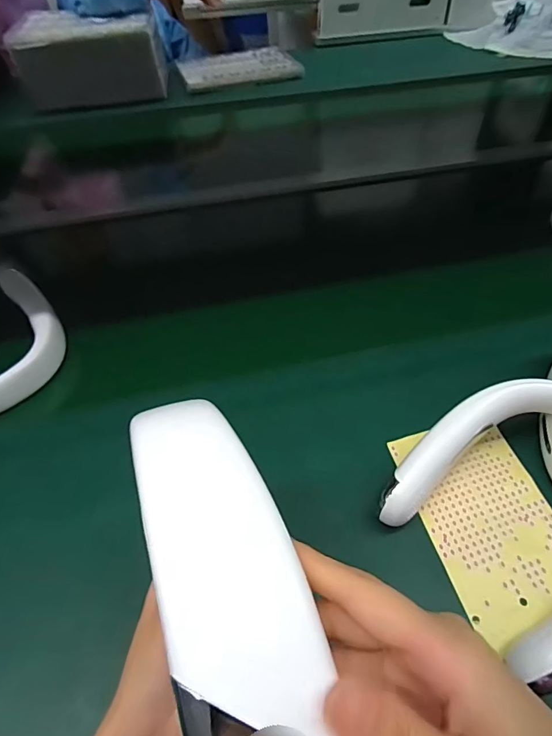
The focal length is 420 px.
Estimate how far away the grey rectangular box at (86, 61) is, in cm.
109.0
